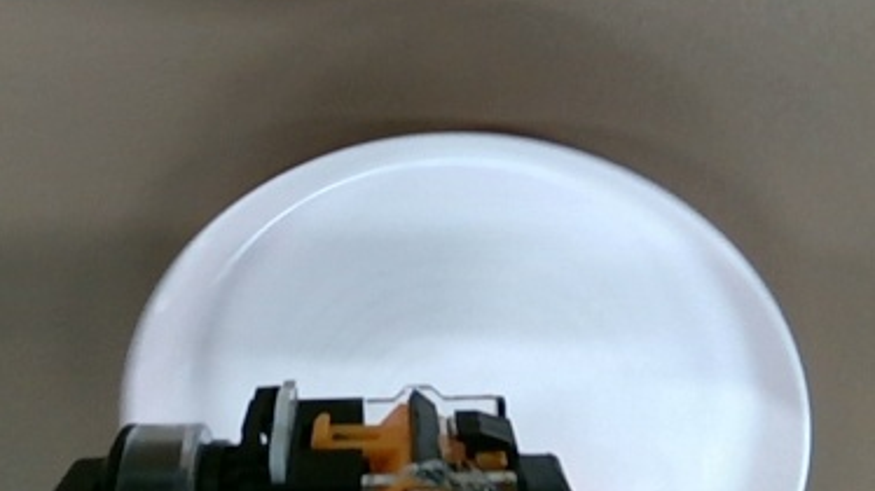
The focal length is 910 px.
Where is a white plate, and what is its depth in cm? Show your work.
Position in the image: (466, 263)
Opposite edges: (199, 236), (809, 434)
Apparent size = √((809 − 199)² + (434 − 236)²) = 641 px
True size ≈ 16.8 cm
Distance from the camera = focal length × true size ÷ apparent size = 910 × 16.8 ÷ 641 = 23.9 cm
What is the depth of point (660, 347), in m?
0.242
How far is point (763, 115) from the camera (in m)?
0.226
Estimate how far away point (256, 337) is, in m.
0.253
